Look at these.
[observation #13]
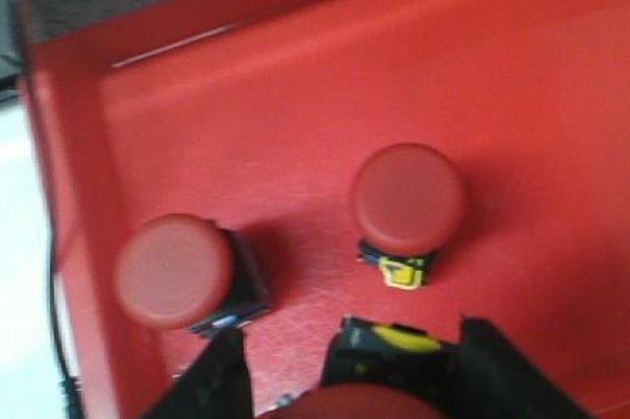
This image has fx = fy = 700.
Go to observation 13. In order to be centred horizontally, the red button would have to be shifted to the right.
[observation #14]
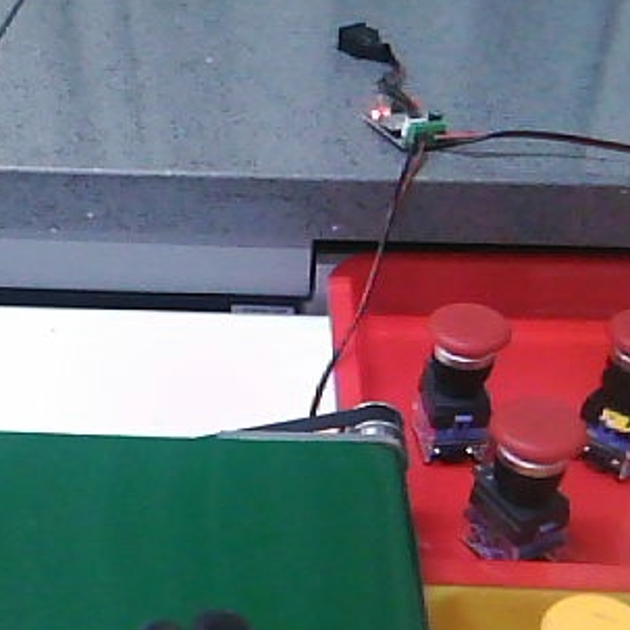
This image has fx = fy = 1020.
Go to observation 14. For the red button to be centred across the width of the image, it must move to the left.
